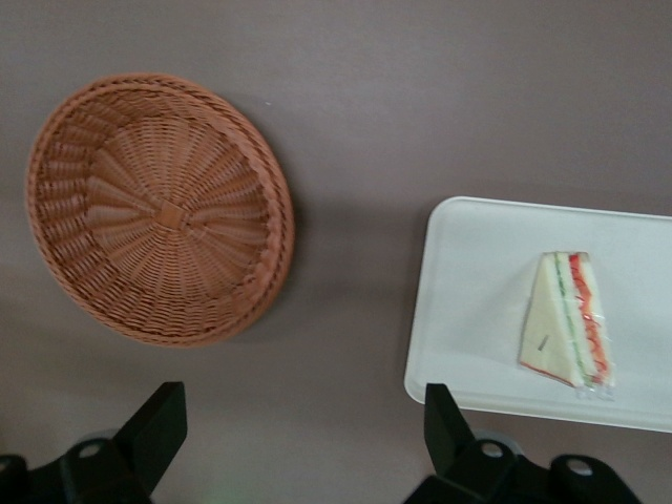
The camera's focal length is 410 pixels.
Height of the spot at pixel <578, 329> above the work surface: 7 centimeters
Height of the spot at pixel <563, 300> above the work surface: 5 centimeters
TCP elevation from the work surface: 32 centimeters
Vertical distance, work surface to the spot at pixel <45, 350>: 0 centimeters
